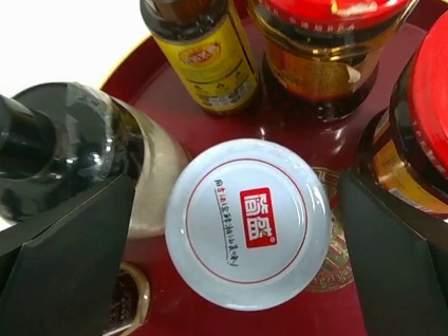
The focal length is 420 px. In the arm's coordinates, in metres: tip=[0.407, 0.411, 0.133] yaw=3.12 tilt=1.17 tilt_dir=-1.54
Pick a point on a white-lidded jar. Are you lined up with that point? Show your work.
White-lidded jar: pixel (249, 225)
Spot straight below the gripper: (236, 184)
Gap right in the image ≈ 0.004 m
Gap up in the image ≈ -0.015 m
Image right, in the arm's axes = (cos(yaw), sin(yaw)) = (cos(3.12), sin(3.12)) = (-1.000, 0.022)
Image up, in the arm's axes = (-sin(yaw), cos(yaw)) = (-0.022, -1.000)
Move = gap right × image right + gap up × image up = 0.004 × (-1.000, 0.022) + (-0.015) × (-0.022, -1.000) = (-0.004, 0.015) m
Goal = tip + move = (0.407, 0.411) + (-0.004, 0.015) = (0.403, 0.426) m
Distance to move = √((-0.004)² + 0.015²) = 0.016 m
Lined up (within 0.02 m)? 0.016 < 0.02, so yes
